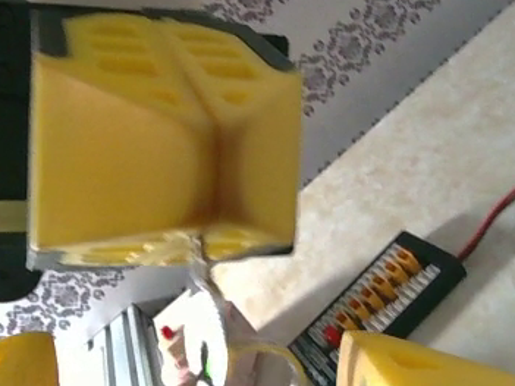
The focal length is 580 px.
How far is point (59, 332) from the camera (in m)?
0.744
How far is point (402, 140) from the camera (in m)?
0.623
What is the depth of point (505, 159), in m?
0.496
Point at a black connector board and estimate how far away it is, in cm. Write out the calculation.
Pixel: (402, 286)
Endpoints: (310, 378), (439, 249)
Apparent size = √((439 - 310)² + (378 - 249)²) = 182 px
Real size ≈ 13.9 cm
Distance = focal length · real size / apparent size = 580 · 13.9 / 182 = 44.3 cm
